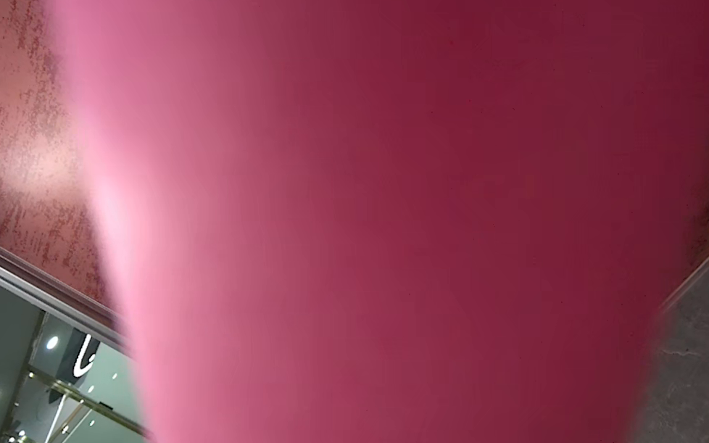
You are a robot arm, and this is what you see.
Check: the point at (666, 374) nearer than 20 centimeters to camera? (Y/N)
N

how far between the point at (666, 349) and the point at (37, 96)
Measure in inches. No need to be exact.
About 33 inches

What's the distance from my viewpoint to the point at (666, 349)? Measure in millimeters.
About 545 millimeters

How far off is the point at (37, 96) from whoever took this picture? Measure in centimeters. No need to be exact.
About 66 centimeters

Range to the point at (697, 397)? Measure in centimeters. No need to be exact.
About 48 centimeters

